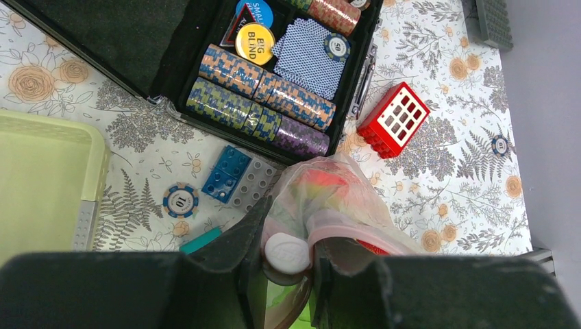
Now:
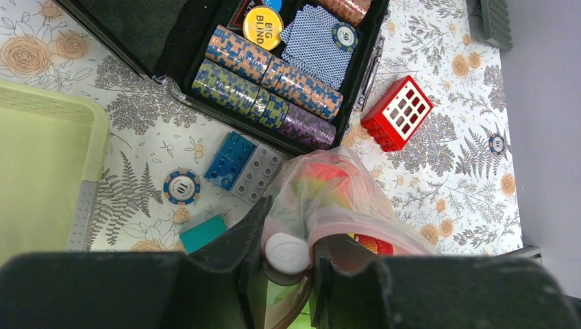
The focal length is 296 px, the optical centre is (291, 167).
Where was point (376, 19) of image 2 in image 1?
[368, 28]
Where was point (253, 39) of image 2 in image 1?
[245, 55]
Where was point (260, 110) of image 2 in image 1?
[253, 124]
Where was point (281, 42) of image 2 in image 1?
[273, 56]
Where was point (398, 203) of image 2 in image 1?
[398, 209]
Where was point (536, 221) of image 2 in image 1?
[545, 222]
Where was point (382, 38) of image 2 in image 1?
[375, 47]
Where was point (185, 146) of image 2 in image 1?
[183, 161]
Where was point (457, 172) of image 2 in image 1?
[459, 176]
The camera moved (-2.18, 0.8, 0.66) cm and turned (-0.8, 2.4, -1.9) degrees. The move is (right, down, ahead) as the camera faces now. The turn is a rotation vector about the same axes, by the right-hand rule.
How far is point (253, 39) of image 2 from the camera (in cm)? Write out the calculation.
In image 1: (245, 55)
Lens distortion: small
With the camera's turn undone = (245, 55) rotated by (0.8, -2.4, 1.9) degrees = (236, 48)
Disparity in x = 236 - 253 = -17 px
Pixels from centre = 236 - 291 = -55 px
Depth = (focal length · move right - pixels from centre · move ahead) / disparity = (296 · (-2.18) - (-55) · 0.66) / (-17) = (-645.28 - (-36.3)) / (-17) = -608.98 / (-17) = 35.8 cm
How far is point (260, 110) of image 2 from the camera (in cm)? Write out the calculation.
In image 1: (253, 124)
Lens distortion: small
With the camera's turn undone = (253, 124) rotated by (0.8, -2.4, 1.9) degrees = (242, 118)
Disparity in x = 242 - 260 = -18 px
Pixels from centre = 242 - 291 = -49 px
Depth = (focal length · move right - pixels from centre · move ahead) / disparity = (296 · (-2.18) - (-49) · 0.66) / (-18) = (-645.28 - (-32.34)) / (-18) = -612.94 / (-18) = 34.1 cm
